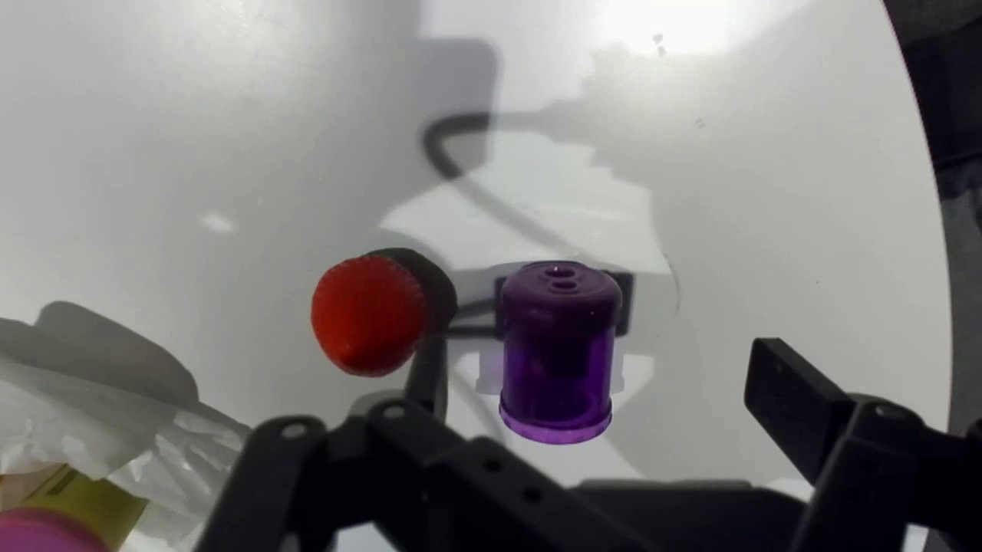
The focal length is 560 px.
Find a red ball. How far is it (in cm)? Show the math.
Location: (370, 300)
Edges: (369, 256), (369, 376)
Apparent size = 376 - 256 = 120 px
Physical size ≈ 4.4 cm
Distance from the camera = focal length × physical size / apparent size = 560 × 4.4 / 120 = 20.5 cm
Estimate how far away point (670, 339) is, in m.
0.249
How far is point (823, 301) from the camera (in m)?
0.245
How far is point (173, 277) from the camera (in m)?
0.229
